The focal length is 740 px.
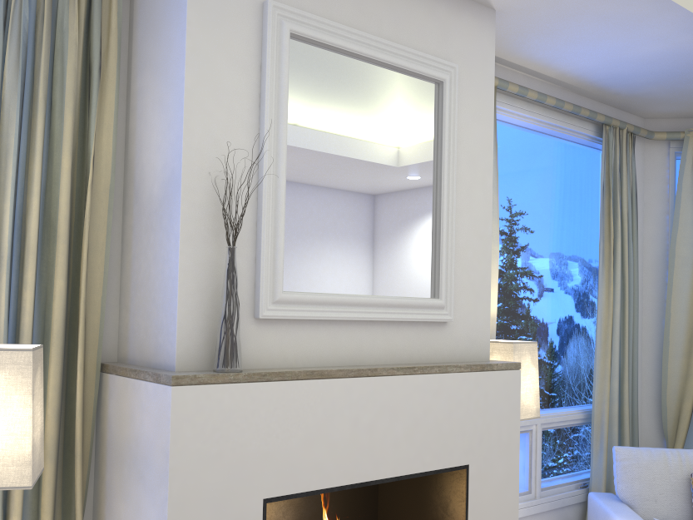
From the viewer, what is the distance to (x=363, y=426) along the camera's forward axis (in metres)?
2.27

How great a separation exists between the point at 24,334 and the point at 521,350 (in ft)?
6.20

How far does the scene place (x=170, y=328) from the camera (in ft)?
6.60

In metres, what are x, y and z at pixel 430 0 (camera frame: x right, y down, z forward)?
(0.30, -0.93, 2.69)

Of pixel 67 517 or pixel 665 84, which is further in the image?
pixel 665 84

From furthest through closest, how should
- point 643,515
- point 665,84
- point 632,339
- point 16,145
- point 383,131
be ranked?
point 632,339 > point 665,84 > point 643,515 > point 383,131 > point 16,145

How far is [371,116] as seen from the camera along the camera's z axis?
2468 millimetres

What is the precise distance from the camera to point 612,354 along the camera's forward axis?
156 inches

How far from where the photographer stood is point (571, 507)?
151 inches

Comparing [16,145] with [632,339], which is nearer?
[16,145]

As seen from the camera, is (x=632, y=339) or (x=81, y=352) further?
(x=632, y=339)

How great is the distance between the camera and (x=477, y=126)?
9.30 ft

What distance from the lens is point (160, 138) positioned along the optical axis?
6.98 feet

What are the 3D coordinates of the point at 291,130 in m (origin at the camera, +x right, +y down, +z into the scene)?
(-0.17, -0.39, 2.25)

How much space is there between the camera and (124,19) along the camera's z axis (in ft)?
7.67

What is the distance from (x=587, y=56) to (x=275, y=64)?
1.83m

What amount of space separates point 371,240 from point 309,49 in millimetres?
636

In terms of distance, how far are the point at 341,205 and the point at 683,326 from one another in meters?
2.77

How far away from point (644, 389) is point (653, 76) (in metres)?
1.79

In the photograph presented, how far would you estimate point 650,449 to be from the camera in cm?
348

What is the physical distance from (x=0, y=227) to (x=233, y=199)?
64 cm

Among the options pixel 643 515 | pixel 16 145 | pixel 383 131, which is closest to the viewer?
pixel 16 145

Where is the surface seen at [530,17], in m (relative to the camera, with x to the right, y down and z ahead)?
(0.73, -0.97, 3.00)
